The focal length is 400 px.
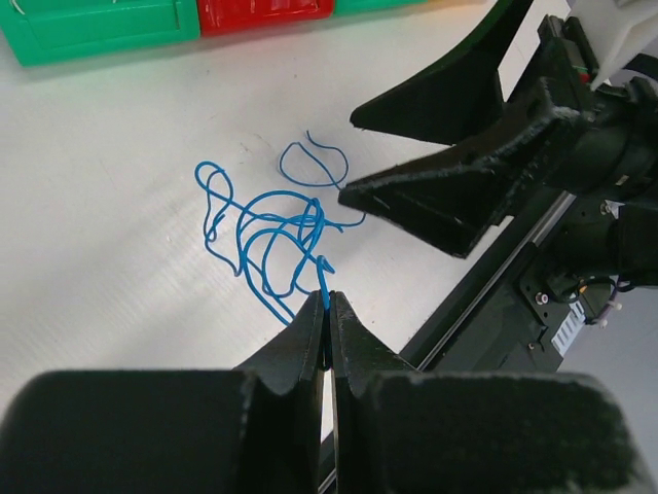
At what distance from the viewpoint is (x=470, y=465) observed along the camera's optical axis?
2.9 cm

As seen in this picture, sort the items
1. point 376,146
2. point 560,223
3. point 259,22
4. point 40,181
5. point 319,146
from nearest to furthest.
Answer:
1. point 40,181
2. point 259,22
3. point 319,146
4. point 376,146
5. point 560,223

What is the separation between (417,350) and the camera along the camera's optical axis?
1.295 ft

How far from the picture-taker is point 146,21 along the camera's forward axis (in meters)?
0.276

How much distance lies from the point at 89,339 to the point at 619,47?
341 mm

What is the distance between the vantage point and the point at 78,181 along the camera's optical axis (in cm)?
28.5

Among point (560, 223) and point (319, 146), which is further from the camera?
point (560, 223)

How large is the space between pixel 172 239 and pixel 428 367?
0.265 meters

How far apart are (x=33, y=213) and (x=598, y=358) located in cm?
61.0

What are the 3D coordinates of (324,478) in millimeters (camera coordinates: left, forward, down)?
(2, 105, 59)

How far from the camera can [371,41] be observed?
1.318 ft

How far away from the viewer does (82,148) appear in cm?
28.7

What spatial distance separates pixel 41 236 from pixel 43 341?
71 mm

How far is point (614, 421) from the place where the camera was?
0.031 meters

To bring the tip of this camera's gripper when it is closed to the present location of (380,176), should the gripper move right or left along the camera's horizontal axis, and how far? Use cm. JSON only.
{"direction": "right", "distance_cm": 2.8}

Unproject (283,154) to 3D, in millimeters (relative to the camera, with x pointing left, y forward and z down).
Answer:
(42, 352, -86)

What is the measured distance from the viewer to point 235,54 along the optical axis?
0.342 meters

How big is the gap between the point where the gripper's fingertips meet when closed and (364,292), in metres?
0.228

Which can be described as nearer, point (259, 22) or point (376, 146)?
point (259, 22)

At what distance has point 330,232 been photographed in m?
0.365

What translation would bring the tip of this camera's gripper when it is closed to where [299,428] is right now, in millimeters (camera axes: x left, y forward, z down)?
(2, -100, 4)

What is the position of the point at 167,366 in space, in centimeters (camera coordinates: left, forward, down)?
(12.3, 29.9, 8.4)

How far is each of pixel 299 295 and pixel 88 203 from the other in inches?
6.87

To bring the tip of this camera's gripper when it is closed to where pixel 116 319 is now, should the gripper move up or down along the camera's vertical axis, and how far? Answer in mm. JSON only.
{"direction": "down", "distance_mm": 30}

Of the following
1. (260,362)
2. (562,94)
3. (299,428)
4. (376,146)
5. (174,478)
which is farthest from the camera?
(376,146)

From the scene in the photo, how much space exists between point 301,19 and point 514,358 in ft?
1.304
